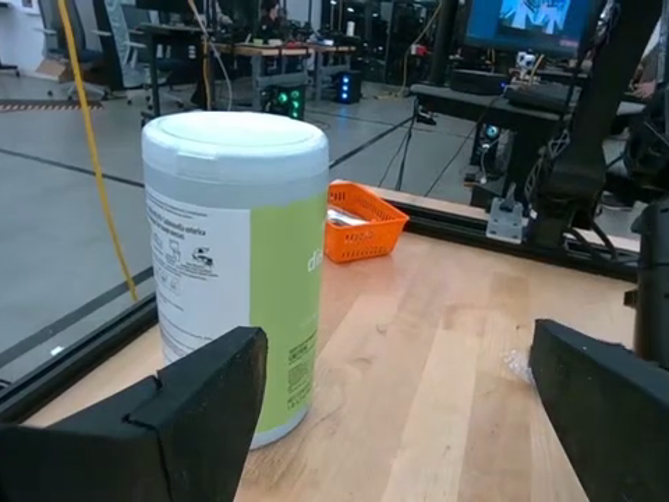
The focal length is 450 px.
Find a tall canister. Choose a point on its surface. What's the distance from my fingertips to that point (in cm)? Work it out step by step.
Where the fingertips would meet: at (398, 334), depth ~ 11.0 cm
Tall canister: at (236, 165), depth ~ 22.5 cm
Ahead = object depth - fingertip depth = 22.5 - 11.0 = 11.5 cm
Right of the fingertips ~ -7.0 cm
Down from the fingertips ~ -6.4 cm
Distance = sqrt(ahead**2 + right**2 + down**2) = sqrt(11.5**2 + (-7.0)**2 + (-6.4)**2) = 14.9 cm
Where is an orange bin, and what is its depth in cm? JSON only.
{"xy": [363, 241], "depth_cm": 58.0}
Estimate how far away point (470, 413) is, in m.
0.371
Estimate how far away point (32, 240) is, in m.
2.246
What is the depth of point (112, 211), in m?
2.639
